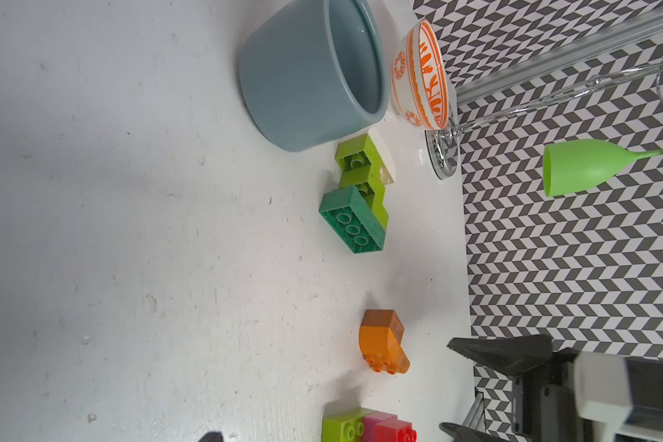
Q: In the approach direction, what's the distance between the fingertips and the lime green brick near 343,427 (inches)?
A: 3.9 in.
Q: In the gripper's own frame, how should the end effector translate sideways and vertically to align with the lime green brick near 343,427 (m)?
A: 0.016 m to the right, 0.130 m down.
